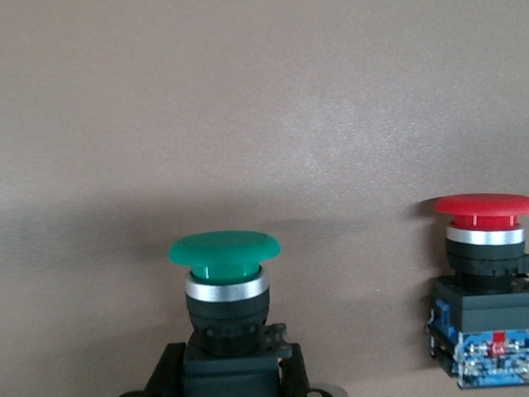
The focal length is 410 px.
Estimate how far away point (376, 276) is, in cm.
18.7
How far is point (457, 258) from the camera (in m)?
0.167
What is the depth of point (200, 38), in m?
0.178
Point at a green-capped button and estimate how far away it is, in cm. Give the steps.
Location: (223, 257)
Endpoints: (169, 257), (272, 257)
Apparent span = 272 - 169 = 103 px
Physical span ≈ 3.4 cm
Depth = focal length * physical span / apparent span = 410 * 3.4 / 103 = 13.5 cm
